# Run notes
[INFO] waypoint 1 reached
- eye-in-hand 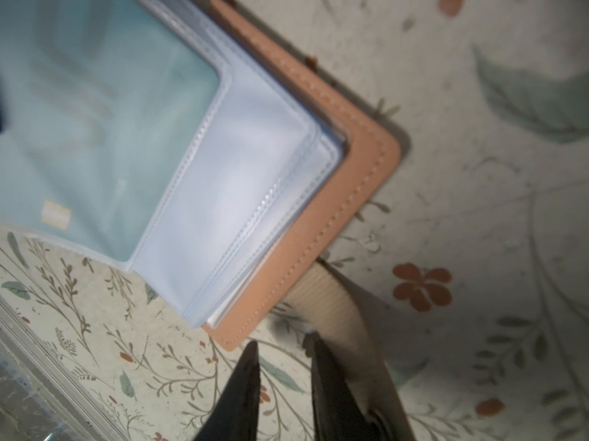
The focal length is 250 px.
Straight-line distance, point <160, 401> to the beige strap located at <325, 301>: 15.5 cm.
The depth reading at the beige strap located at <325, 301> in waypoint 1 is 8.3 cm.
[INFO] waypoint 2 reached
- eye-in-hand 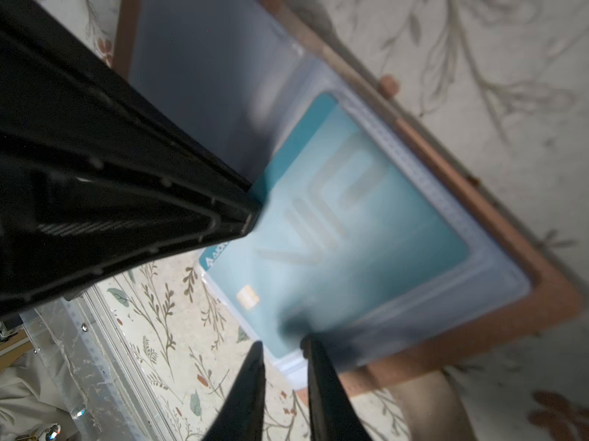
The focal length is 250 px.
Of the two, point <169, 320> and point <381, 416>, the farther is point <169, 320>.
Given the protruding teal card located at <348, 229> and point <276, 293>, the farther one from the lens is point <276, 293>.
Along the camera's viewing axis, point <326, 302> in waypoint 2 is 8.5 cm out.
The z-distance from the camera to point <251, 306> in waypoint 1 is 9.0 cm.
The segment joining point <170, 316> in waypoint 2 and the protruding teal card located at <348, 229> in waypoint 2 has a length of 14.5 cm.
